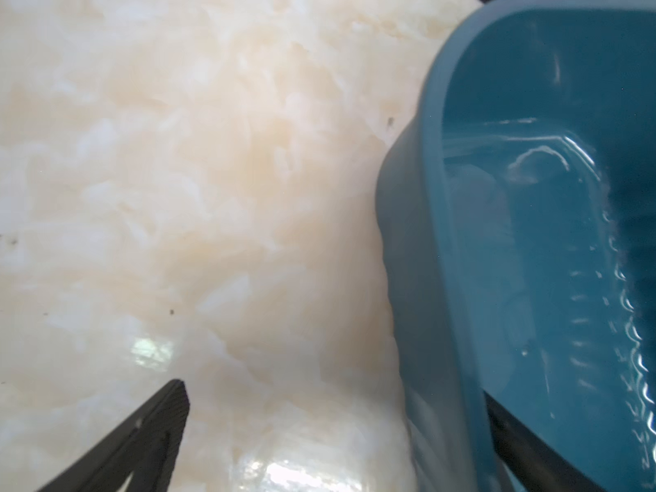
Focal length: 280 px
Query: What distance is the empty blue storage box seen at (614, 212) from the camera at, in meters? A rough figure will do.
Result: 0.15 m
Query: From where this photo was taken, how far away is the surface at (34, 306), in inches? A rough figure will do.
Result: 4 in
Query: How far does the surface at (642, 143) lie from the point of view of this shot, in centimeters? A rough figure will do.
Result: 14 cm
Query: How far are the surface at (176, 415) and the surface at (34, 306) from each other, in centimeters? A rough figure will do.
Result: 7 cm
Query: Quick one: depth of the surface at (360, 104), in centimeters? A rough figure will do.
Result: 14 cm
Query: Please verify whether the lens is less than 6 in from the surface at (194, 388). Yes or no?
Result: yes
